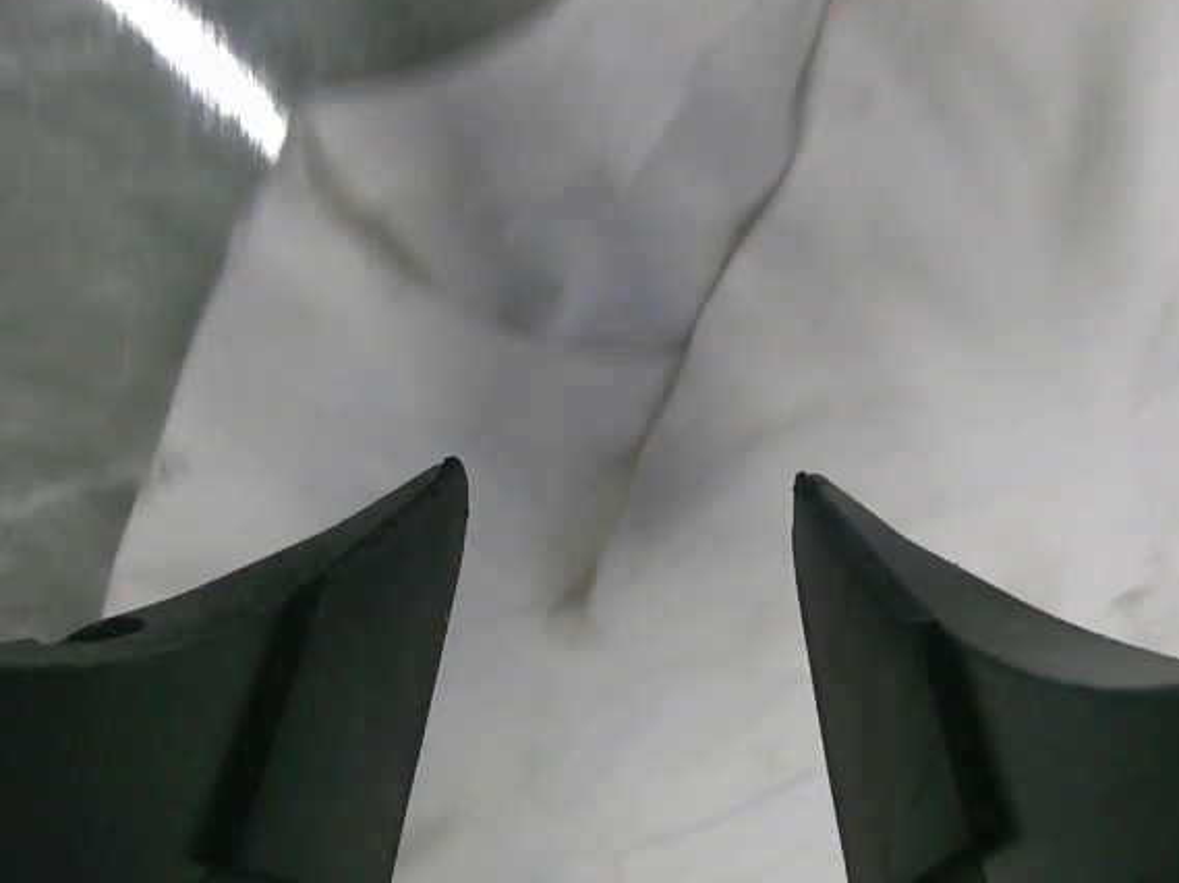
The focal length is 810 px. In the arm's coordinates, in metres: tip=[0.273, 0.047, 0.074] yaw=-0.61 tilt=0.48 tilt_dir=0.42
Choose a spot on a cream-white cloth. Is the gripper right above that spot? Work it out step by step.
Cream-white cloth: pixel (914, 197)
Where the gripper would land: (572, 344)
Offset right in the image ~ 0.090 m
Offset up in the image ~ 0.032 m
Image right, in the arm's axes = (cos(yaw), sin(yaw)) = (cos(-0.61), sin(-0.61)) = (0.820, -0.573)
Image up, in the arm's axes = (-sin(yaw), cos(yaw)) = (0.573, 0.820)
Move = offset right * image right + offset up * image up = 0.090 * (0.820, -0.573) + 0.032 * (0.573, 0.820) = (0.092, -0.025) m
Target = tip + move = (0.273, 0.047) + (0.092, -0.025) = (0.365, 0.022) m
Length of the move = sqrt(0.092**2 + (-0.025)**2) = 0.095 m
Lined up (within 0.02 m)? 0.095 >= 0.02, so no
